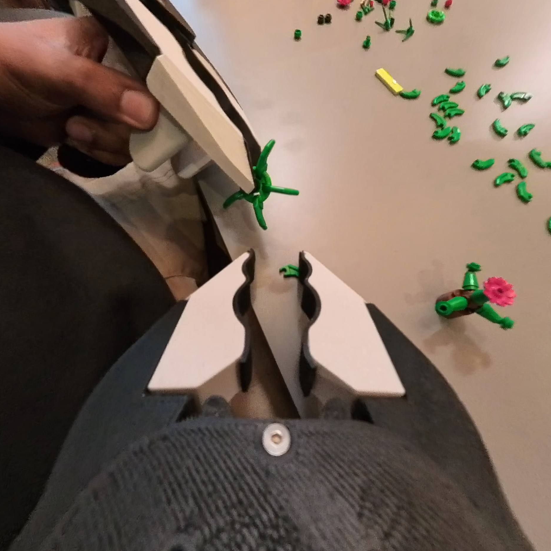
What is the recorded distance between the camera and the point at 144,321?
0.132 metres

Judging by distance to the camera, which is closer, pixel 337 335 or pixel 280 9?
pixel 337 335

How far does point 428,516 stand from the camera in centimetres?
4.0

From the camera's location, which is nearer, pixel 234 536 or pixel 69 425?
pixel 234 536

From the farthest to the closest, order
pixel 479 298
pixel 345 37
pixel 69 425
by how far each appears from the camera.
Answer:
1. pixel 345 37
2. pixel 479 298
3. pixel 69 425

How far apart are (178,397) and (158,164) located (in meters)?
0.126

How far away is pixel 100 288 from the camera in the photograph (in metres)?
0.127

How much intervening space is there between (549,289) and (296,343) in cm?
17.5

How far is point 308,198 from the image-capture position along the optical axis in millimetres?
177

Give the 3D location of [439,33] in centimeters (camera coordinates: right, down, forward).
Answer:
(17.5, -25.7, 25.0)

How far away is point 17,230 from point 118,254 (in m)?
0.041

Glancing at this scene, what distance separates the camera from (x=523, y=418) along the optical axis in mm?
132

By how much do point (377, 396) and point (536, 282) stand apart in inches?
7.12

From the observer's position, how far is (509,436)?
12.9 centimetres

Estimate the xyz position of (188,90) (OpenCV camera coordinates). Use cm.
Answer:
(-3.8, -8.2, 10.6)

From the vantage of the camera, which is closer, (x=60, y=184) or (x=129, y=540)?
(x=129, y=540)

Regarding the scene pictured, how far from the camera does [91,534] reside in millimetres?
39

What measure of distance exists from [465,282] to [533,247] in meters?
0.083

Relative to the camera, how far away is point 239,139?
117 mm

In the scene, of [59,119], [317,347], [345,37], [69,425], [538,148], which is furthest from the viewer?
[345,37]

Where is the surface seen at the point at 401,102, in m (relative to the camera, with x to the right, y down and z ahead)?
(0.115, -0.157, 0.214)

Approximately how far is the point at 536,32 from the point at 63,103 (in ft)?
1.483

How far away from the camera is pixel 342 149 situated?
0.194m
